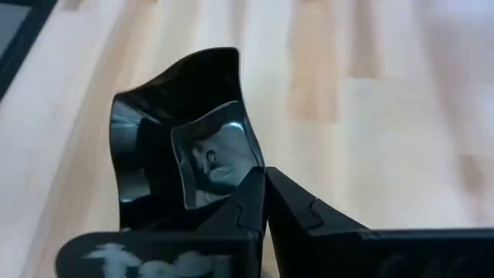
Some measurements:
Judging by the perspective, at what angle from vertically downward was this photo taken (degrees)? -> Approximately 23 degrees.
